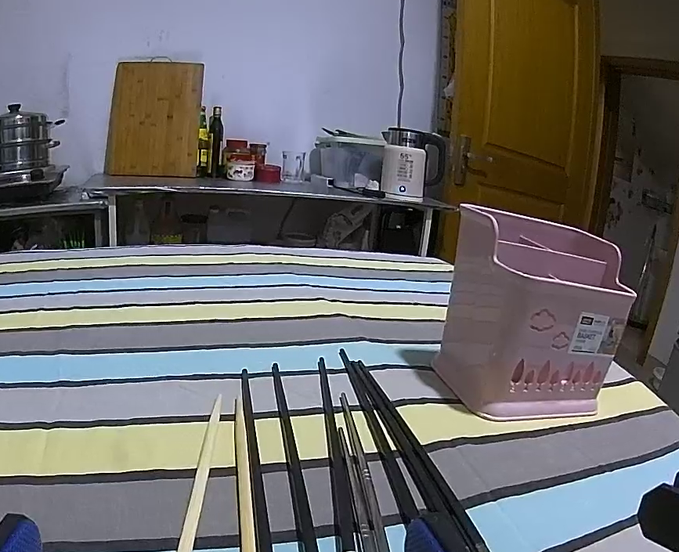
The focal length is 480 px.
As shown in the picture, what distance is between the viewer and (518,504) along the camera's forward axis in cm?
24.7

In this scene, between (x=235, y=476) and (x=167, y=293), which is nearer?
(x=235, y=476)

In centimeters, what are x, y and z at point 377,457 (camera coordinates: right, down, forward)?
(2.6, 10.7, 27.5)

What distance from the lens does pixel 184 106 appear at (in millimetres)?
1598

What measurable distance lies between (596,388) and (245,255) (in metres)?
0.49

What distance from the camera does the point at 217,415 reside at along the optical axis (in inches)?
11.35

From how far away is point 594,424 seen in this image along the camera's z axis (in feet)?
1.18

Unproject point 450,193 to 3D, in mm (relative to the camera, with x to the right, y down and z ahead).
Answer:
(416, -315, 1740)

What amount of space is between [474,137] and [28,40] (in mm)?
1654

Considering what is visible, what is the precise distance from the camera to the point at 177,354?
1.190 feet

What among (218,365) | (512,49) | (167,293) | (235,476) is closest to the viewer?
(235,476)

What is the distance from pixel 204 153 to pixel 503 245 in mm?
1516

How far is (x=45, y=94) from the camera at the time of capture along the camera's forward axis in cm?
143.7

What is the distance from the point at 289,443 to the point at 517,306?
18.2cm

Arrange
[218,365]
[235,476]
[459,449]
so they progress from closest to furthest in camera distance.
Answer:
1. [235,476]
2. [459,449]
3. [218,365]

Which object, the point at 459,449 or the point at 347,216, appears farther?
the point at 347,216

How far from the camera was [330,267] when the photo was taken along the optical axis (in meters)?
0.69

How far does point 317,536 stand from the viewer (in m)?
0.20

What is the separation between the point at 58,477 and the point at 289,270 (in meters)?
0.46

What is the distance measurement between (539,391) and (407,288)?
0.31m

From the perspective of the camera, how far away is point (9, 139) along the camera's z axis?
1.16 metres

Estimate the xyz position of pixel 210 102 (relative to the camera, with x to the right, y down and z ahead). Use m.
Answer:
(-0.441, -0.668, 1.683)

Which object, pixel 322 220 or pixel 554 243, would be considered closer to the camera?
pixel 554 243
